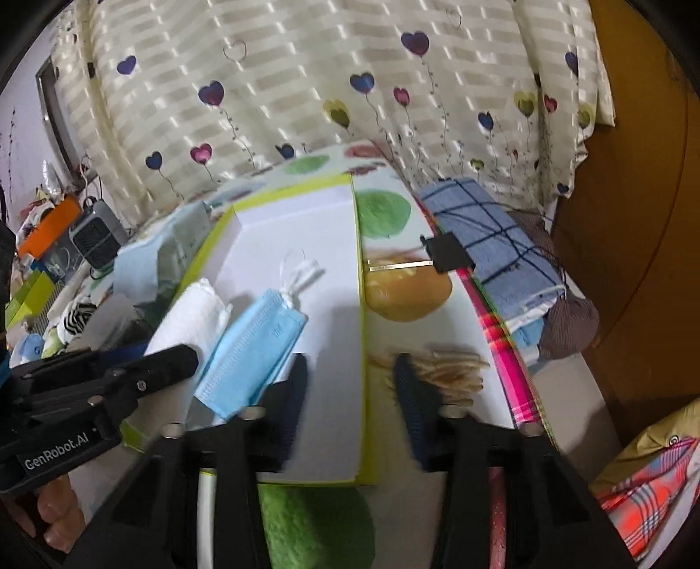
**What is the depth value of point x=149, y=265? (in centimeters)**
It's 21.4 cm away.

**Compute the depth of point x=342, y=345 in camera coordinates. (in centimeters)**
Estimated at 16.3 cm.

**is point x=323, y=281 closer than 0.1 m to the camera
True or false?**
false

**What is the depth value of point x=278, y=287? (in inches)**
The depth is 8.4 in.

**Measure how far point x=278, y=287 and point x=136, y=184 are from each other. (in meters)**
0.617 m

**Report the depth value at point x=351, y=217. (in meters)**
Somewhere near 0.263 m.

